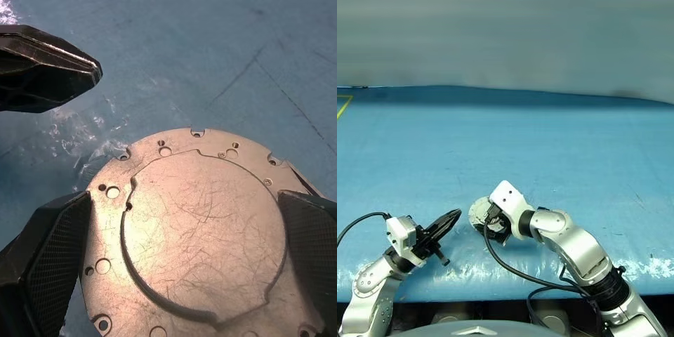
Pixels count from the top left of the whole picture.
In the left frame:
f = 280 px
How far off is the closed motor housing at [192, 239] from whoever took this picture? -> Approx. 91 millimeters.
How far off is point [314, 73] from whoever took this picture? -> Approx. 205 millimeters.
How far off is point [194, 302] from whoever took this picture? -> Approx. 81 millimeters.
How far off is point [185, 295] from whoever took this picture? -> Approx. 82 millimeters.
How far off is point [108, 258] from whoever took this picture? -> Approx. 89 millimeters.
